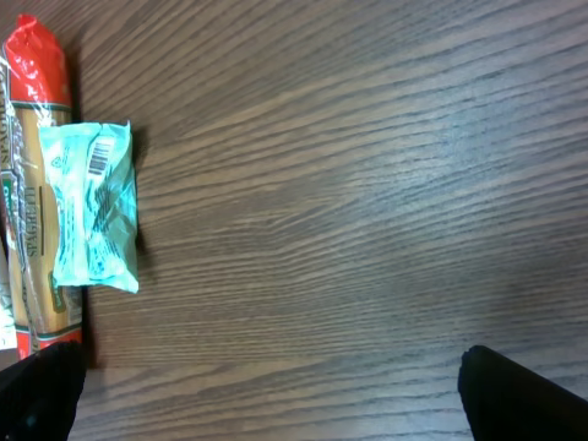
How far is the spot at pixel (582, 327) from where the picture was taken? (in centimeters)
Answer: Somewhere near 19.1cm.
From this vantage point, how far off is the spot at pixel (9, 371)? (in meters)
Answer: It's about 0.072m away.
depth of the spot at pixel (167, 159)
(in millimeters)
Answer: 285mm from the camera.
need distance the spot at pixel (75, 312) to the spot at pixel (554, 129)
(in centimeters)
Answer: Estimated: 34.7cm.
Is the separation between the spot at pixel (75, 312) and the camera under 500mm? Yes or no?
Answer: Yes.
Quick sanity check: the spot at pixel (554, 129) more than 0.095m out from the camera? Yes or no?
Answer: Yes.
